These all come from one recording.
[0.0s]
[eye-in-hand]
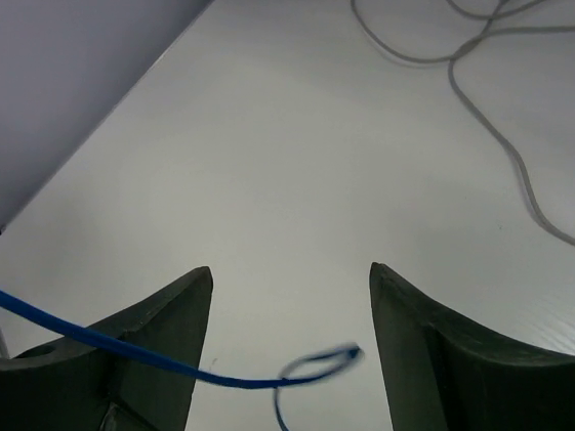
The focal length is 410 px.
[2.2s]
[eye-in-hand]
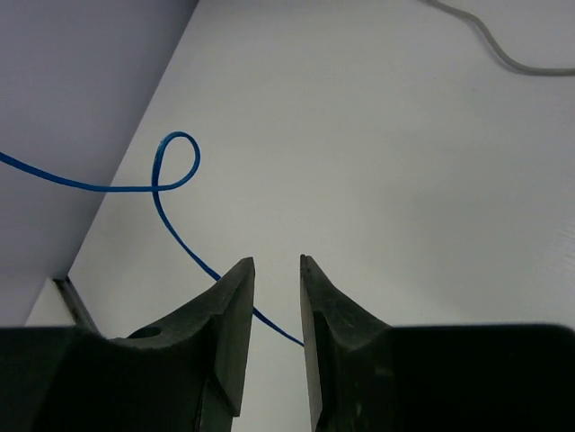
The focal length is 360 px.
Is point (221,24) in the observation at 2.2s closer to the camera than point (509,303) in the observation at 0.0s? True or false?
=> false
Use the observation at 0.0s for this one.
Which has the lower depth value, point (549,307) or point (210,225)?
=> point (549,307)
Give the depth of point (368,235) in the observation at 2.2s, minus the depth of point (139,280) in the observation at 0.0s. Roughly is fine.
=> -15 cm
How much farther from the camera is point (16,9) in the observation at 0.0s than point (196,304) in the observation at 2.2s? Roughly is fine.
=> 46 cm
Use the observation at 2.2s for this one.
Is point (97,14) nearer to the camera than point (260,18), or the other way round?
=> point (260,18)
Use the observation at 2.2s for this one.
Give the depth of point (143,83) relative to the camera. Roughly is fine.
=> 69 cm
